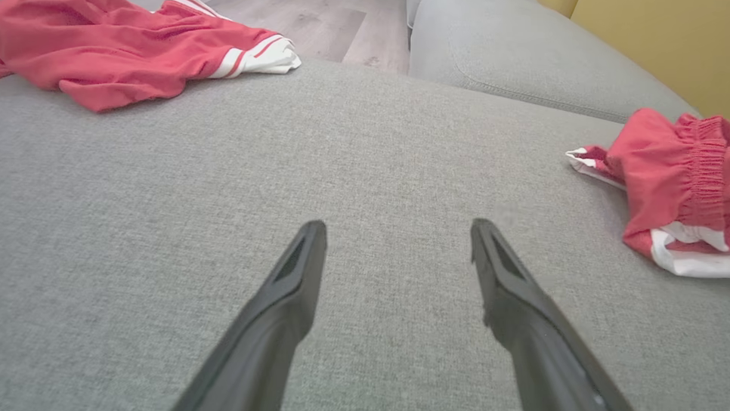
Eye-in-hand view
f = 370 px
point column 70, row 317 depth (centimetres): 16.2
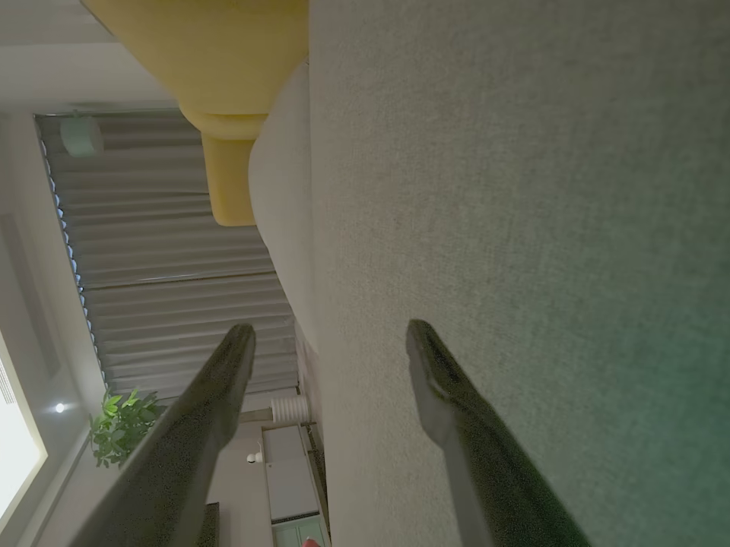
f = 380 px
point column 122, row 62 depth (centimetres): 173.3
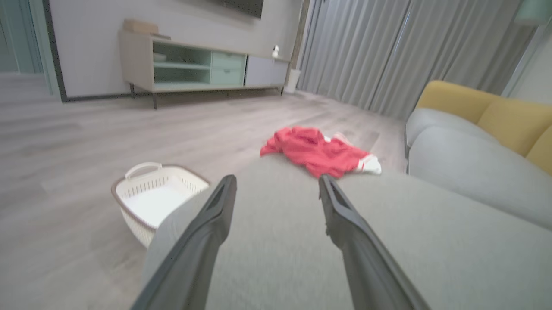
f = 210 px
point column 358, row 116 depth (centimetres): 298.0
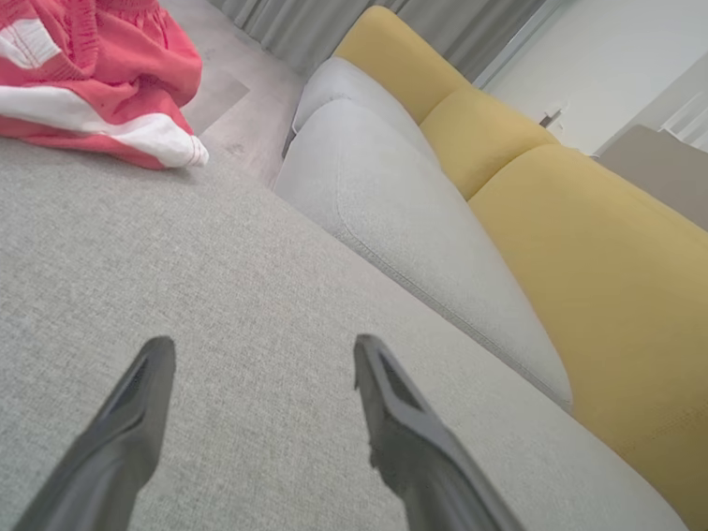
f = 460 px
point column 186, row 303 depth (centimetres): 22.0
